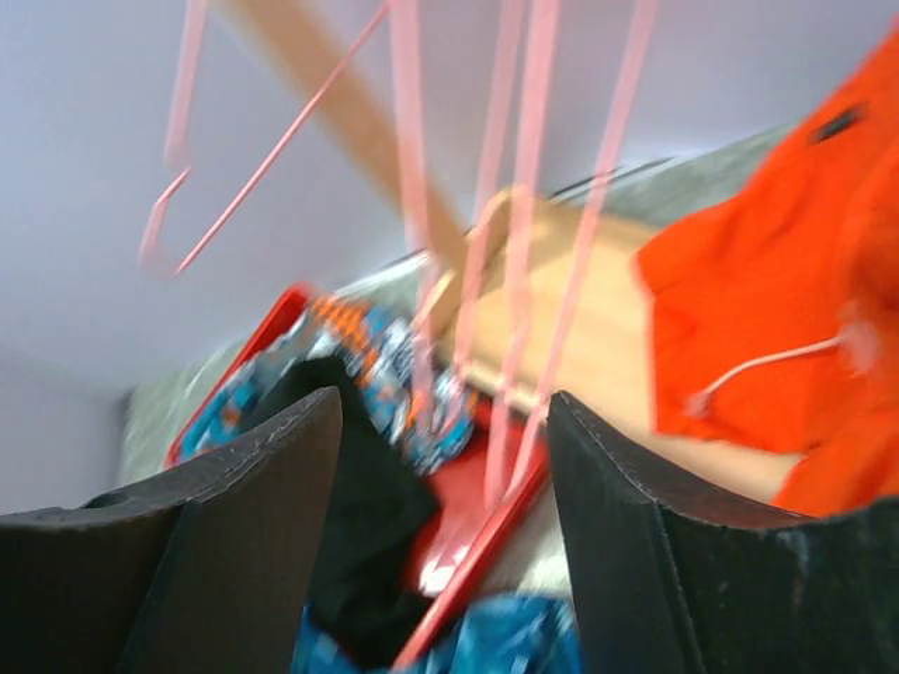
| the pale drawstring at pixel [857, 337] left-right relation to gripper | right |
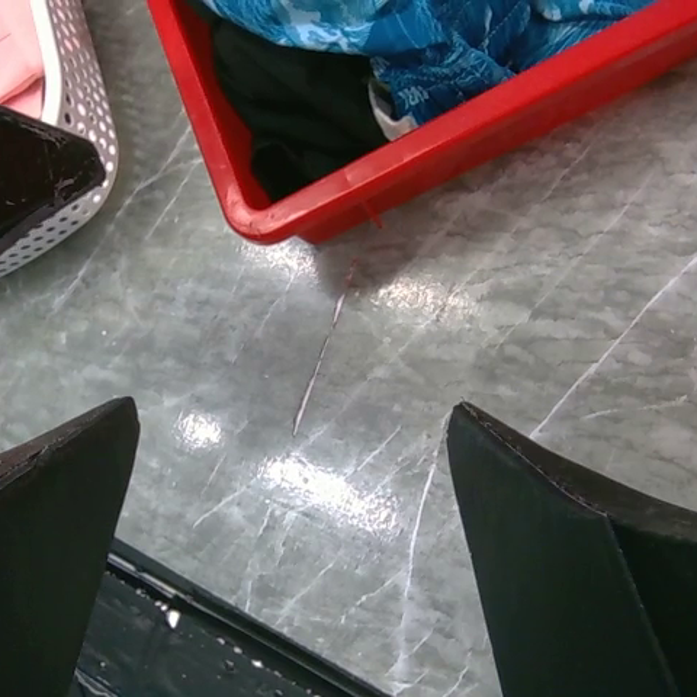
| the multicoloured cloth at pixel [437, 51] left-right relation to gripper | right |
